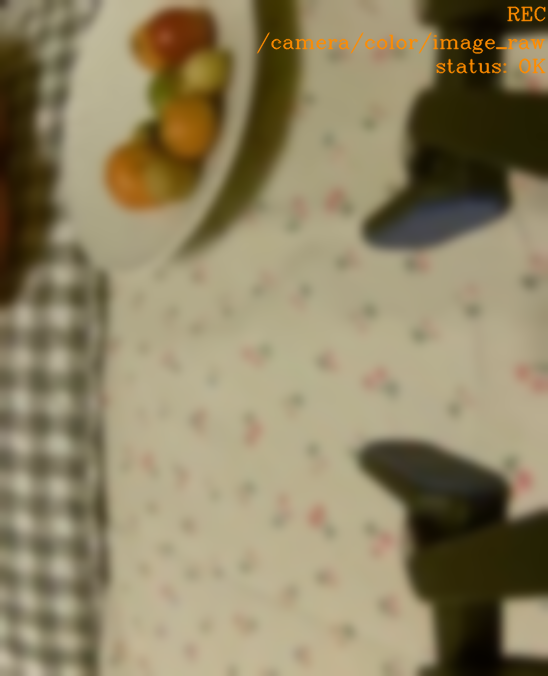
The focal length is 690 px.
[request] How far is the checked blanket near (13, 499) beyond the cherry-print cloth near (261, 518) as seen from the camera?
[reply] About 4.8 inches.
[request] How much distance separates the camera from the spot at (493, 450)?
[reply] About 10.1 inches.
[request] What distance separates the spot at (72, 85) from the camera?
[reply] About 17.9 inches.
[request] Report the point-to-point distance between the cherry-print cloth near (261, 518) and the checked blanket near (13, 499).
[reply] About 8.9 inches.
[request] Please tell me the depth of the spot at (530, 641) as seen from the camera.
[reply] About 9.2 inches.
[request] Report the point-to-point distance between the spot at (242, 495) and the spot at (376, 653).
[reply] About 4.6 inches.
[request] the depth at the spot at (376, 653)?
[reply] About 11.5 inches.
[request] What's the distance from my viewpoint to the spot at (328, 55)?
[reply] About 12.7 inches.
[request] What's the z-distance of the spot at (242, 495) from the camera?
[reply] About 14.6 inches.
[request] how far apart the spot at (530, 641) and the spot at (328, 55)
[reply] About 11.1 inches.
